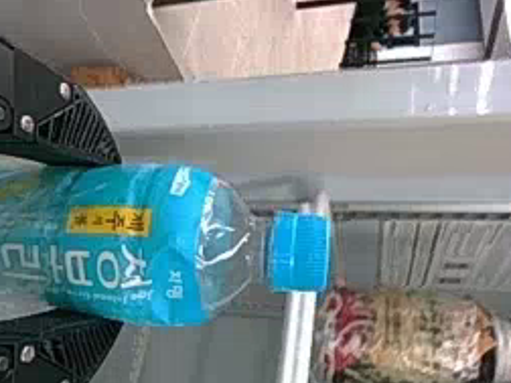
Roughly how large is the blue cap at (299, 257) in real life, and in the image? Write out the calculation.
Real span ≈ 2.9 cm
Edge pixels: (299, 215), (299, 290)
Span in pixels = 290 − 215 = 75 px
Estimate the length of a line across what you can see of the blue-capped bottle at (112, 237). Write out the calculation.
Real span ≈ 5.3 cm
Edge pixels: (110, 317), (115, 167)
Span in pixels = √((115 − 110)² + (317 − 167)²) = 150 px
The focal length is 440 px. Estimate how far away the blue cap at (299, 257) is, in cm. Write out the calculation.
Depth = focal length × real span / span in pixels = 440 × 2.9 / 75 = 17.0 cm
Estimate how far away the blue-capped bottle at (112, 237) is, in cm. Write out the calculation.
Depth = focal length × real span / span in pixels = 440 × 5.3 / 150 = 15.5 cm
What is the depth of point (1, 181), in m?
0.168
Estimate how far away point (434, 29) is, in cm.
431.6
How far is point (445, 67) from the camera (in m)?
0.233
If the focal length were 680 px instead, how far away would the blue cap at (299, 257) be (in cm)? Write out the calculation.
Depth = focal length × real span / span in pixels = 680 × 2.9 / 75 = 26.3 cm
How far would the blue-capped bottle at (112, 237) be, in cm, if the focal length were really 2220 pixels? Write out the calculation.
Depth = focal length × real span / span in pixels = 2220 × 5.3 / 150 = 78.4 cm
